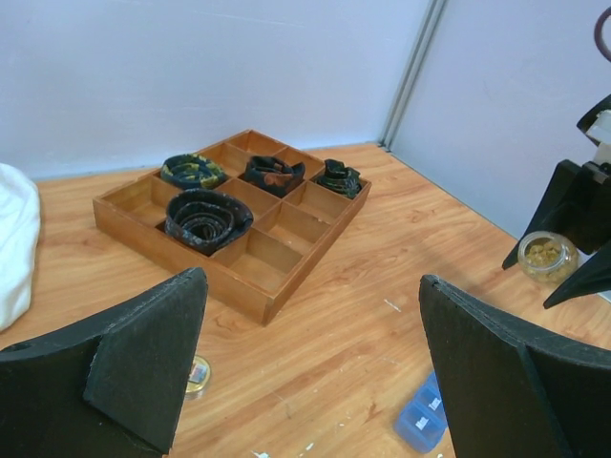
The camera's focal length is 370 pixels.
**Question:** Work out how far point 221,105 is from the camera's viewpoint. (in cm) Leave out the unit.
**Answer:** 66.4

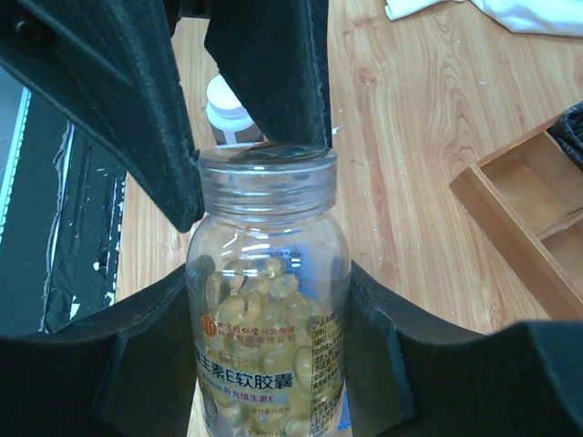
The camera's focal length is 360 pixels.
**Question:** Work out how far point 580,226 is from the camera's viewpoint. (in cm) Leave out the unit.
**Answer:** 34.6

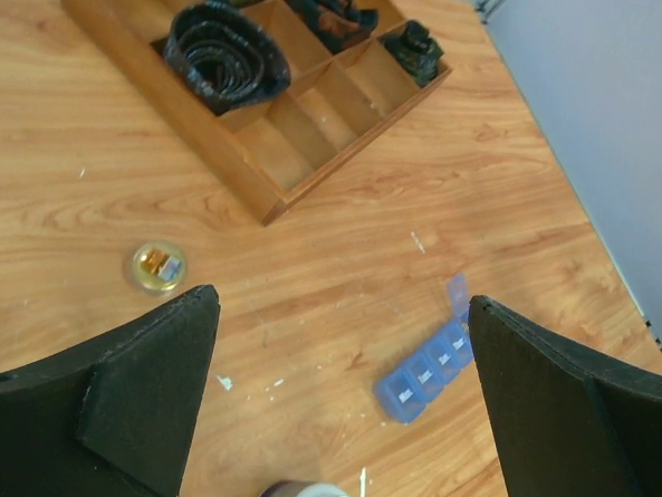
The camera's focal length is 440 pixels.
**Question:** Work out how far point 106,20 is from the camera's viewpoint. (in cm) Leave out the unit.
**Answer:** 35.3

